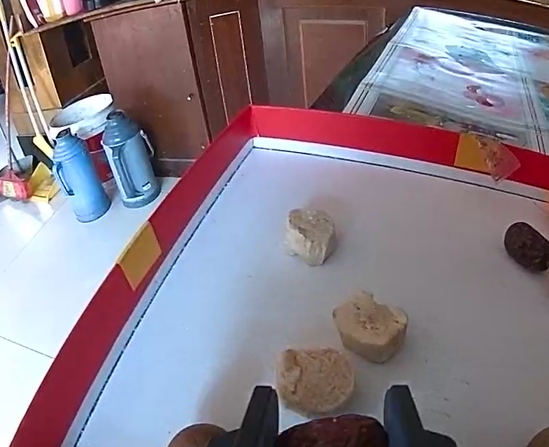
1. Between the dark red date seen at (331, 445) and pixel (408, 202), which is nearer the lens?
Looking at pixel (408, 202) and the dark red date seen at (331, 445), what sits nearer the lens is the dark red date seen at (331, 445).
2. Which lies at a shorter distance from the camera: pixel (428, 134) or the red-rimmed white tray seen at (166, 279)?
Between pixel (428, 134) and the red-rimmed white tray seen at (166, 279), the one closer to the camera is the red-rimmed white tray seen at (166, 279).
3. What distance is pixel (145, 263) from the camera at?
In this image, the depth of pixel (145, 263) is roughly 174 mm.
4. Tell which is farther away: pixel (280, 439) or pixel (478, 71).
Comparing pixel (478, 71) and pixel (280, 439), the more distant object is pixel (478, 71).
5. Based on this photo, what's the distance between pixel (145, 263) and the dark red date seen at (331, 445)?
A straight line from pixel (145, 263) to the dark red date seen at (331, 445) would be 110 mm long.
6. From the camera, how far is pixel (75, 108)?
The distance between the lens and pixel (75, 108) is 1657 mm.
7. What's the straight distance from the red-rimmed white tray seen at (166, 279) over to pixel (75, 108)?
Measured point to point, the red-rimmed white tray seen at (166, 279) and pixel (75, 108) are 1758 mm apart.
